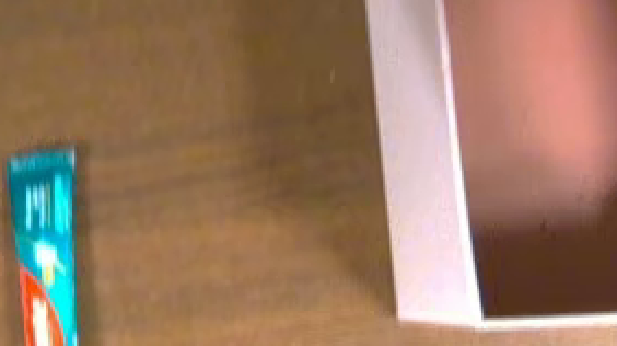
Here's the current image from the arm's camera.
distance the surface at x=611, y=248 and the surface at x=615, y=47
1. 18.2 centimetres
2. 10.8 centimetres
2. 10.8 centimetres
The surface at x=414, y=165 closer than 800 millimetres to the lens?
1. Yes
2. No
1. Yes
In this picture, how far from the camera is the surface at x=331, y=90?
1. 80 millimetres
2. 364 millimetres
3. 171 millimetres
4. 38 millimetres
2. 364 millimetres
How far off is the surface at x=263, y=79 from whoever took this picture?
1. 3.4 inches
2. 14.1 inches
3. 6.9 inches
2. 14.1 inches
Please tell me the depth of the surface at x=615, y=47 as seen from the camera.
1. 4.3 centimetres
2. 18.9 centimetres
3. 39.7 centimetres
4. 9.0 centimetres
3. 39.7 centimetres
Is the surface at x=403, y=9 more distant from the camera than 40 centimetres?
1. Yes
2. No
2. No
